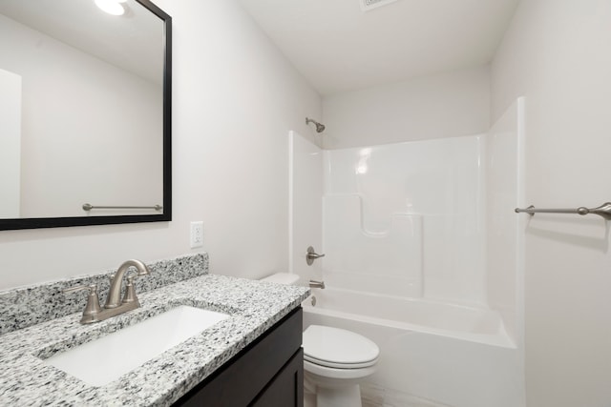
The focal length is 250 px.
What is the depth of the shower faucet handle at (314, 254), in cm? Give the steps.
Endpoints: (308, 247), (323, 256)
Real size ≈ 17.5 cm
Size in pixels = √((323 - 308)² + (256 - 247)²) = 17 px
Distance from the camera = focal length · real size / size in pixels = 250 · 17.5 / 17 = 257.4 cm
